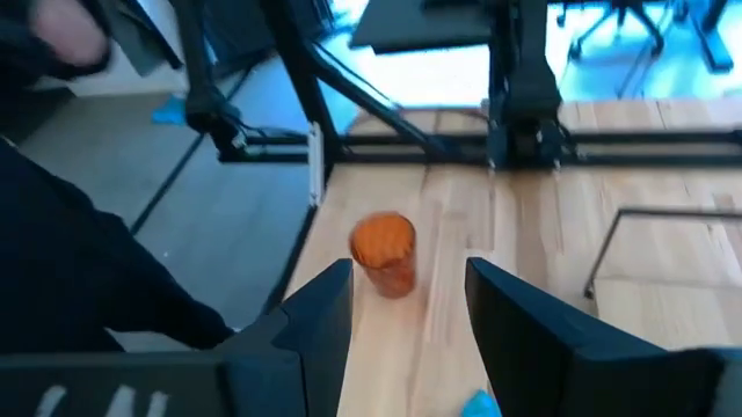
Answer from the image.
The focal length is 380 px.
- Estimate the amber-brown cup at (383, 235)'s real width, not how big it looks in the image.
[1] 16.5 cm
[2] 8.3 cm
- 2
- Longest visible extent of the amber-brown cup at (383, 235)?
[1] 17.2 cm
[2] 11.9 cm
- 2
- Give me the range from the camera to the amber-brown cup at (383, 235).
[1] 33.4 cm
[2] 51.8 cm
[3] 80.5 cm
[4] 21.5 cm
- 2
